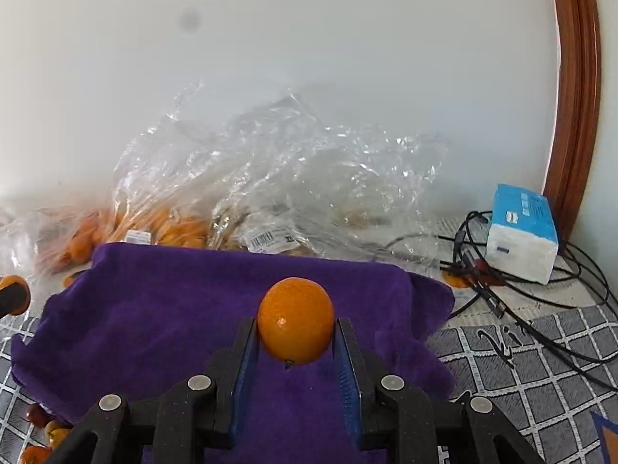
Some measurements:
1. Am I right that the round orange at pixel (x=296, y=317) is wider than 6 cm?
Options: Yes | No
No
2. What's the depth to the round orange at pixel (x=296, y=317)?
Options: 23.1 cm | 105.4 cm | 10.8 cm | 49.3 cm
10.8 cm
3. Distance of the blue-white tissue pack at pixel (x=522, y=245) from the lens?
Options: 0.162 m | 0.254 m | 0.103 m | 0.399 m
0.254 m
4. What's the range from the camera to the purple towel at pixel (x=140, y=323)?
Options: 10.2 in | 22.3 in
10.2 in
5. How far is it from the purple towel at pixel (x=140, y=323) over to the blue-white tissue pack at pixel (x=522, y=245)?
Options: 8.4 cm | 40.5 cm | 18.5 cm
40.5 cm
